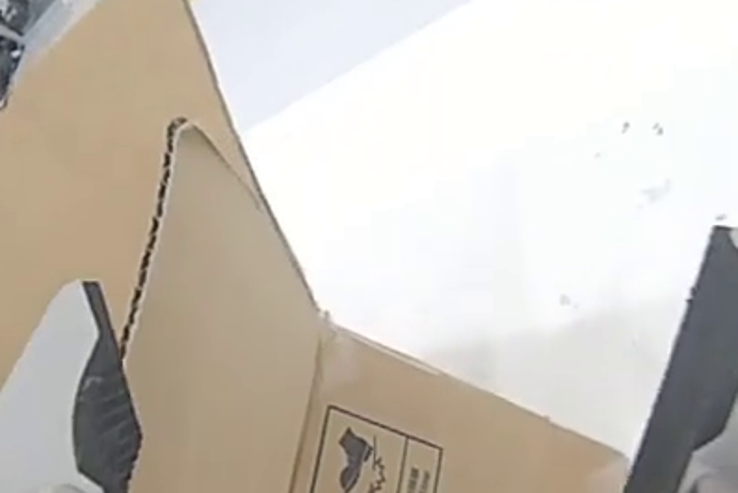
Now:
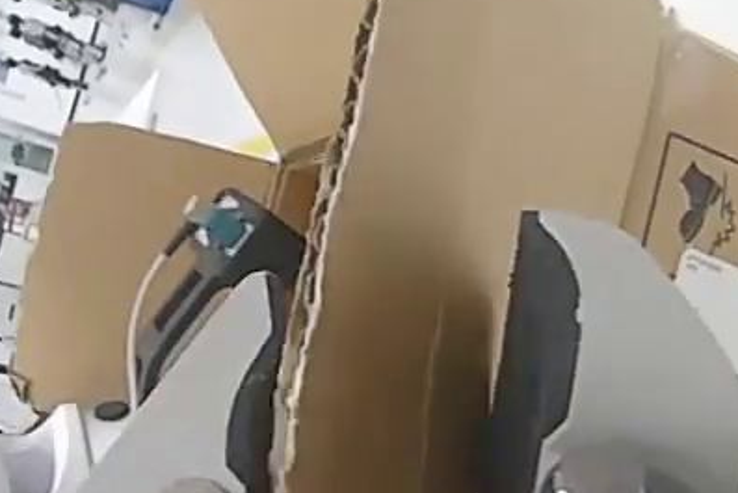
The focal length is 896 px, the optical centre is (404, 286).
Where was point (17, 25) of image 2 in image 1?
out of view
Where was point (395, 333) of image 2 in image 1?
out of view
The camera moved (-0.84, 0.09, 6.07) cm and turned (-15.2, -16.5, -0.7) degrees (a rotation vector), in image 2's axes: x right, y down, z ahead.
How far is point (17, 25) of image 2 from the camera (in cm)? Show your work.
Same point in image 1: out of view, so can't triangulate
Depth ≈ 632.3 cm
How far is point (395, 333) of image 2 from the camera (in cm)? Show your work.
Same point in image 1: out of view, so can't triangulate
Depth ≈ 11.6 cm
